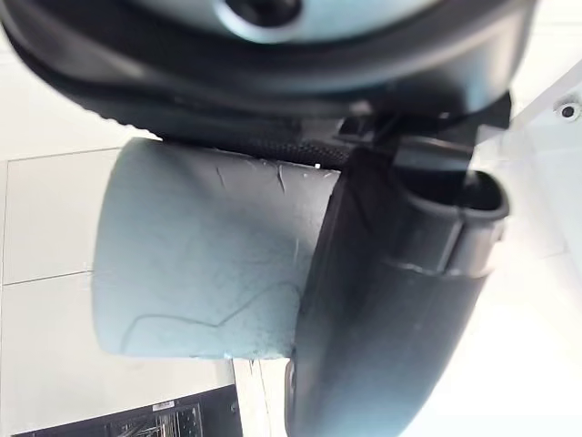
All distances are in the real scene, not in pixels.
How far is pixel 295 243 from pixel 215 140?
0.03m

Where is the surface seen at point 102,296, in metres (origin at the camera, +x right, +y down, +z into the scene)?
(-0.053, 0.018, 0.074)

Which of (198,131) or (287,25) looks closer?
(287,25)

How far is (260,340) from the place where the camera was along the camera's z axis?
3.13 inches

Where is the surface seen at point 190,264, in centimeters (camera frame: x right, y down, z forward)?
(-3.1, 1.0, 7.5)

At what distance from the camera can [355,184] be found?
0.06 metres

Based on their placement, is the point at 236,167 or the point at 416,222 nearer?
the point at 416,222

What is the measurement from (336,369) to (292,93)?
0.200ft

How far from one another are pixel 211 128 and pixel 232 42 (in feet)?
0.07

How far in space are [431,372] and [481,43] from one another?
6.6 centimetres

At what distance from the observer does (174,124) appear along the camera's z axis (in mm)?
63

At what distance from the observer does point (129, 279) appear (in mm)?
73

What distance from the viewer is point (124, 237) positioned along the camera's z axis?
7.2 centimetres

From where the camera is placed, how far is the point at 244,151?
78 millimetres

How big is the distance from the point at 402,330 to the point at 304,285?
0.094 ft

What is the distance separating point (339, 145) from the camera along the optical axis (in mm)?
66

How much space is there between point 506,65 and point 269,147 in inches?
2.02

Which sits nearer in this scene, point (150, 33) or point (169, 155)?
point (150, 33)

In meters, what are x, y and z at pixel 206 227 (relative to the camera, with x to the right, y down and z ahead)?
(-0.026, 0.000, 0.075)

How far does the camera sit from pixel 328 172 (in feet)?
0.27

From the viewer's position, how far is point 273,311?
0.08 meters
